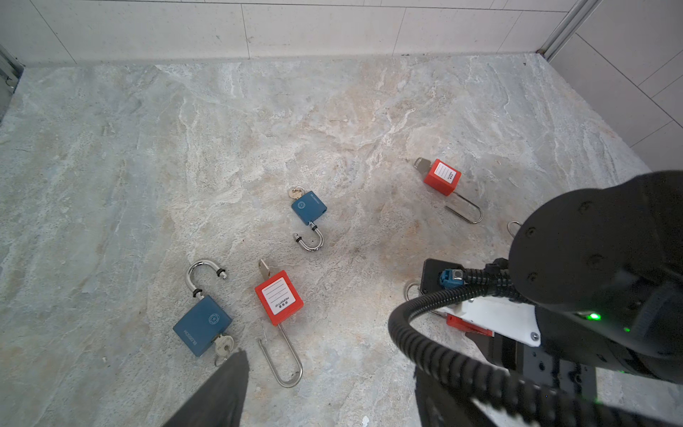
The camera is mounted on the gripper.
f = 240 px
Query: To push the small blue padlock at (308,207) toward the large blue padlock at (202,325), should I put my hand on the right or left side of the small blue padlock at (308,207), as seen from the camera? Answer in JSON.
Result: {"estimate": "right"}
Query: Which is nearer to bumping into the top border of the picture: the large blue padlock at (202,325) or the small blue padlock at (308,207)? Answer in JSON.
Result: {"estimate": "the small blue padlock"}
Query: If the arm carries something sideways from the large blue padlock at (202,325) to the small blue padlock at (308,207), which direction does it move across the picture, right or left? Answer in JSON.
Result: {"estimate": "right"}
